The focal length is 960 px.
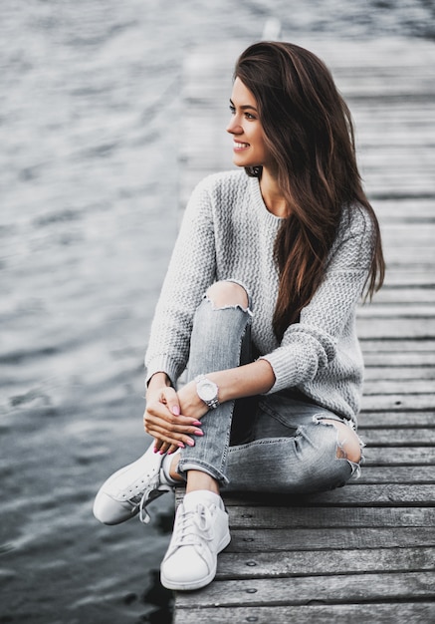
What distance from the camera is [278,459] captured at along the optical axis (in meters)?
2.30

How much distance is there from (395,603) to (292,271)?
0.81 metres

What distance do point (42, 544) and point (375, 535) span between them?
1357mm

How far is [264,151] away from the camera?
7.55 feet

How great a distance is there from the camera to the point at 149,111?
816 centimetres

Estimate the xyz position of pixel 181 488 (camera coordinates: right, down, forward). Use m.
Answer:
(-0.09, 0.45, 2.43)

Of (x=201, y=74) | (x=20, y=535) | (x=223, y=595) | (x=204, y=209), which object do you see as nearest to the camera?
(x=223, y=595)

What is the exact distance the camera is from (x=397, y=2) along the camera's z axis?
11.9m

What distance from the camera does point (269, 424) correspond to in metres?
2.41

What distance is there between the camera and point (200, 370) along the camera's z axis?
221 centimetres

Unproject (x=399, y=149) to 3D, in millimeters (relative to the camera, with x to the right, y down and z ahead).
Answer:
(1099, -982, 5801)

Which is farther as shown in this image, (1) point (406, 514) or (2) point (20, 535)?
(2) point (20, 535)

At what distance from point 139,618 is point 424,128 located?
415cm

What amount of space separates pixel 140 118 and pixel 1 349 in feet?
12.5

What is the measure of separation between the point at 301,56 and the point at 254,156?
0.84 ft

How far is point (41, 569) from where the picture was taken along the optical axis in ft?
10.2

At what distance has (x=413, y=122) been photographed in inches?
246

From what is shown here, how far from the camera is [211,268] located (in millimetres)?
2488

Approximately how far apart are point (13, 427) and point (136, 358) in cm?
83

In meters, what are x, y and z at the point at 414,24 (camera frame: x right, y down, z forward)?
(2.25, -3.28, 11.00)

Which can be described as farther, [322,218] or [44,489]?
[44,489]

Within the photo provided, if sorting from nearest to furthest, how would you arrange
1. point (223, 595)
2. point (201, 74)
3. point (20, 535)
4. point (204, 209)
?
point (223, 595) → point (204, 209) → point (20, 535) → point (201, 74)
